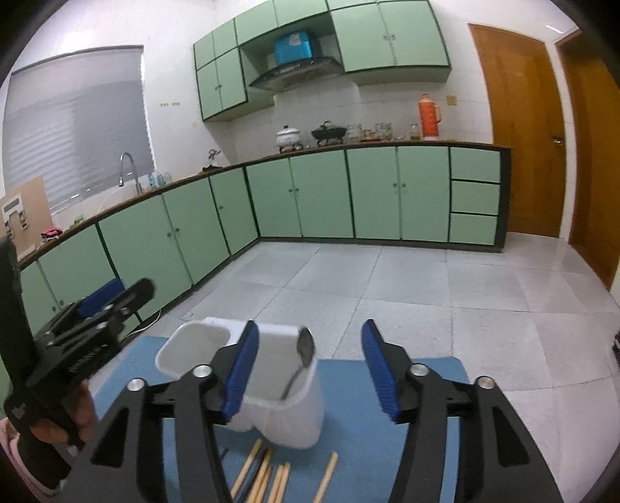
In this photo, of the spoon at <305, 359> and the mat at <360, 426>, the more distant one is the mat.
The camera sees pixel <491, 226> at a depth of 1.3 m.
Looking at pixel <355, 253> and pixel <257, 254>, what sits nearer the lens is pixel <355, 253>.
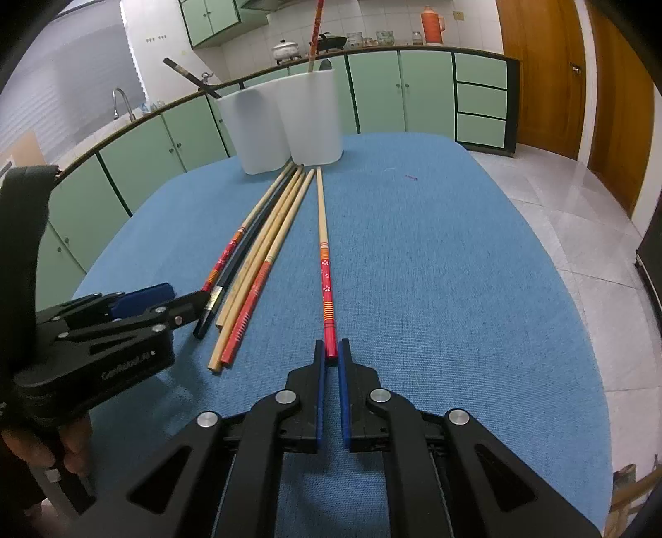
In this photo, of pixel <167, 107> and pixel <387, 114>, the more distant one is pixel <387, 114>.
The camera sees pixel <509, 106> at a depth of 1.1 m.
Looking at pixel <539, 303> and pixel <293, 450>, what sits nearer the lens is pixel <293, 450>.
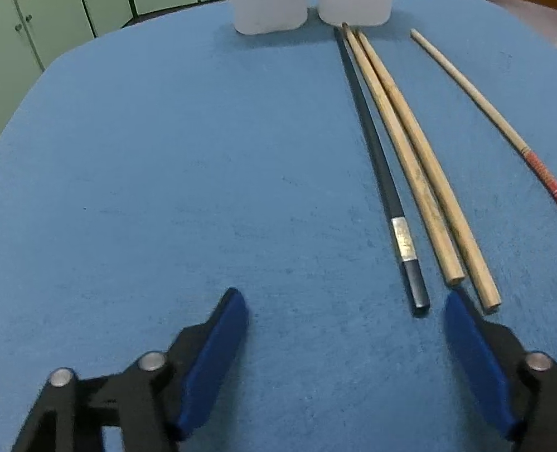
In this photo, of pixel <269, 238> and pixel <334, 10>, the more distant one is pixel <334, 10>.
The camera sees pixel <69, 124> at a depth of 0.2 m.
Looking at pixel <173, 1> and the black chopstick at <379, 178>, what sits nearer the lens is the black chopstick at <379, 178>.
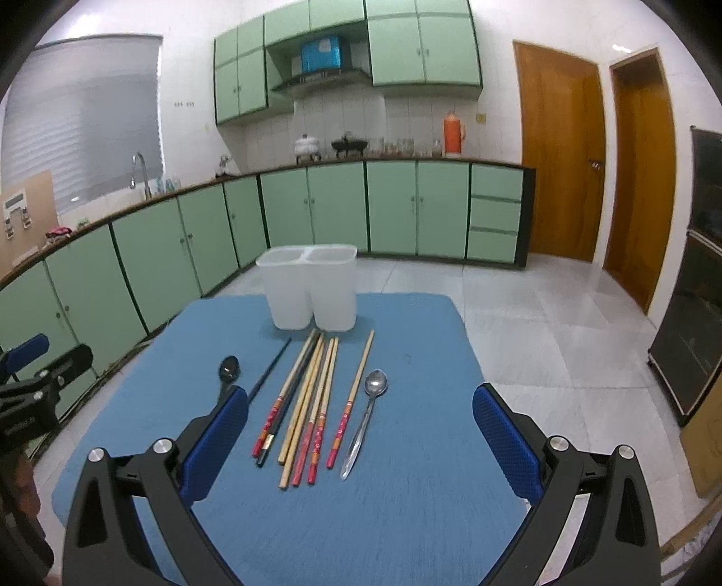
In this photo, of the silver spoon at <368, 410> and pixel <332, 217>, the more distant one is pixel <332, 217>.
The camera sees the blue mat at <406, 518> at a depth of 0.2 m.
Looking at pixel <384, 498> and the white two-compartment holder at <309, 288>, what sits nearer the lens is pixel <384, 498>.
